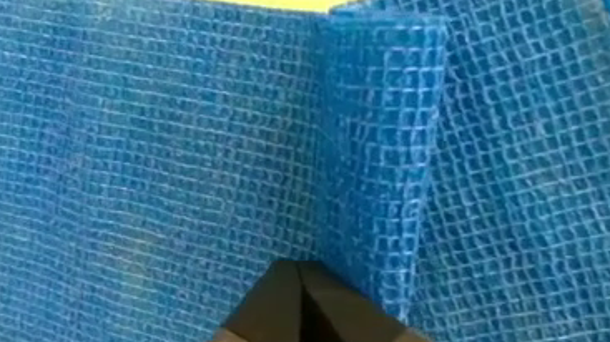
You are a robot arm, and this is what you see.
**What's the distance from my viewpoint to the spot at (39, 188)? Tell me briefly.**
129 millimetres, roughly.

**Please tell me the depth of the point at (343, 102) as seen from the camera. Answer in a sentence.**
The depth is 101 millimetres.

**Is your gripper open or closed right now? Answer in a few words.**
It looks closed.

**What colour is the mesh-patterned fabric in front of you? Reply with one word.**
Blue

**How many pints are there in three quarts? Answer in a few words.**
Six pints

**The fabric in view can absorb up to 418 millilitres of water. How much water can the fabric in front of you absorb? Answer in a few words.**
Up to 418 millilitres

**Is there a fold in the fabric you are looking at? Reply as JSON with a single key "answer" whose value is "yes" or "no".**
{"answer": "yes"}

